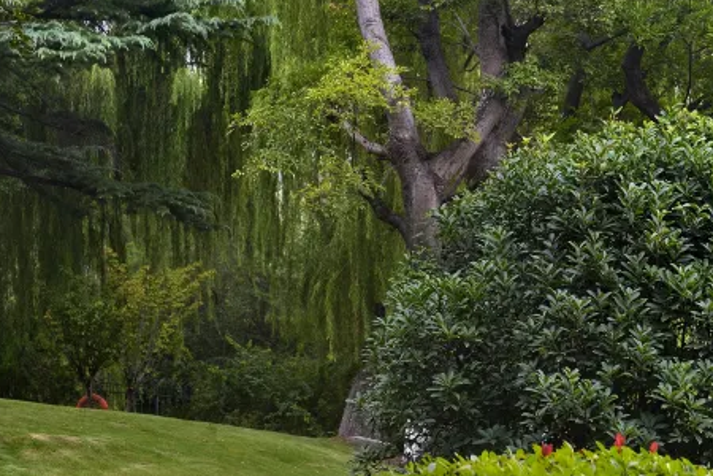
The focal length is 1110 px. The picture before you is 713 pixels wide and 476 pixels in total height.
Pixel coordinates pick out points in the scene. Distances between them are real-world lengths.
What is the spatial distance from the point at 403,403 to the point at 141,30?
10.9m

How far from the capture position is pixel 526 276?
7225 millimetres

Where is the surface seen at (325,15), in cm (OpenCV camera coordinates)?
(-52, -372, 1848)

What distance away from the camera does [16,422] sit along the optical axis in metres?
13.5

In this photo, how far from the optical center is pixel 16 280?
20043 mm

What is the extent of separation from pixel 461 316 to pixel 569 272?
805 mm

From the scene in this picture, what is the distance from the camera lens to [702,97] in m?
16.5

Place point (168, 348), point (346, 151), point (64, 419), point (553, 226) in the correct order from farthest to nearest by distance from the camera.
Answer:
point (168, 348) > point (346, 151) > point (64, 419) > point (553, 226)

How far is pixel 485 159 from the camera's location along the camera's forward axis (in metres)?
16.7

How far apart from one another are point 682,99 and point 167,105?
863cm

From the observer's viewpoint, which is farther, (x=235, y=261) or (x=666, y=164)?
(x=235, y=261)

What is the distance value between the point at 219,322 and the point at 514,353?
63.6ft

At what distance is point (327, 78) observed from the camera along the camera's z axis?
48.2ft

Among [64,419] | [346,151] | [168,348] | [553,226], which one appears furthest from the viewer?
[168,348]

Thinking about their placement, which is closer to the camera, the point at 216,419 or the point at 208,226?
the point at 208,226

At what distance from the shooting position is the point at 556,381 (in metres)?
6.63

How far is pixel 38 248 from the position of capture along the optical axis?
65.2 ft

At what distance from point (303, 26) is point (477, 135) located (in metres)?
4.31

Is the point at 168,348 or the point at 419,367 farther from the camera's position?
the point at 168,348

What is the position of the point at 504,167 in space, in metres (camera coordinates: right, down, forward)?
(1.04, -0.50, 7.82)

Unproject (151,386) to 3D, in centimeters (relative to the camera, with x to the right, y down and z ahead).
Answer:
(-439, 317, 2383)

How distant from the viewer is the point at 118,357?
2061 centimetres

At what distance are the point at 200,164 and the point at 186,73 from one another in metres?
1.61
